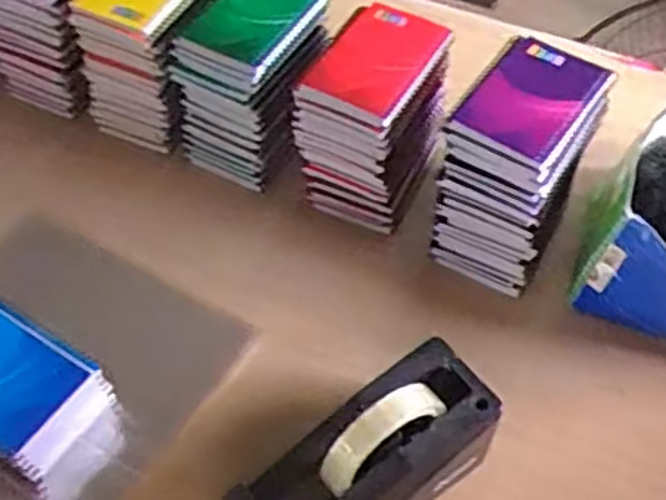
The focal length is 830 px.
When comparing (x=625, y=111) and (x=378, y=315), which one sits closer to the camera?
(x=378, y=315)

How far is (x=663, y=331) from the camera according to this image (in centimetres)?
71.9

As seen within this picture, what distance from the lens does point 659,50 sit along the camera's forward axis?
1087 mm

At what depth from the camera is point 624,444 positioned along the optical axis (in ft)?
2.224

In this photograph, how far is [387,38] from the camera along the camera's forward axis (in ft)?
2.445

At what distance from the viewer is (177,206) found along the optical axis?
825 mm

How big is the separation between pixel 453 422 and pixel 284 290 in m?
0.232

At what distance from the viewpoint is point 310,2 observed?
0.788 meters

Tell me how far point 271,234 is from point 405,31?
0.232 metres

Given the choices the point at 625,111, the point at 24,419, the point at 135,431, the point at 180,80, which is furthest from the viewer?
the point at 625,111

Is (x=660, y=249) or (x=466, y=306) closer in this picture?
(x=660, y=249)

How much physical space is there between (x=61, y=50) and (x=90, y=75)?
1.49 inches

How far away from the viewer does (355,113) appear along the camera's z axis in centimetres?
68.9

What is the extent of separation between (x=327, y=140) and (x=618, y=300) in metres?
0.290

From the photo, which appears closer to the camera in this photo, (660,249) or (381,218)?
(660,249)

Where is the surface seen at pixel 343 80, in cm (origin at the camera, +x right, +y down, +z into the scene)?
(0.9, -14.6, 70.7)

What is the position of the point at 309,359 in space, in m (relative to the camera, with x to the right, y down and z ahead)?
(-0.020, 0.094, 0.716)

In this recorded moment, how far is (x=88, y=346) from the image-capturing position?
724mm

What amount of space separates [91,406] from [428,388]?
27.9cm

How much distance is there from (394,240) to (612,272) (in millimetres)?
210

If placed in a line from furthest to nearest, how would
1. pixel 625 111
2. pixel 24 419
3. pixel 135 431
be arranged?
pixel 625 111, pixel 135 431, pixel 24 419

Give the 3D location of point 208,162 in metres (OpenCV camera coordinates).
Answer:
(-0.129, -0.091, 0.857)

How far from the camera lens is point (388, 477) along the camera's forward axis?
571mm
